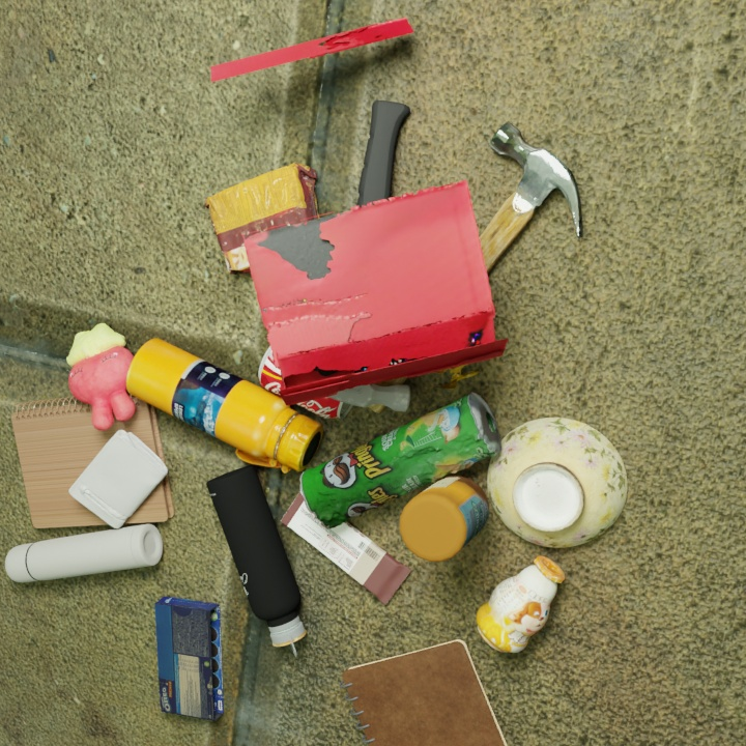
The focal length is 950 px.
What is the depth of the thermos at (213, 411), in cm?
111.4
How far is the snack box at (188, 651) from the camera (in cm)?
121.3
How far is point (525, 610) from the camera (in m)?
0.987
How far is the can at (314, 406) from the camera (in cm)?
106.8
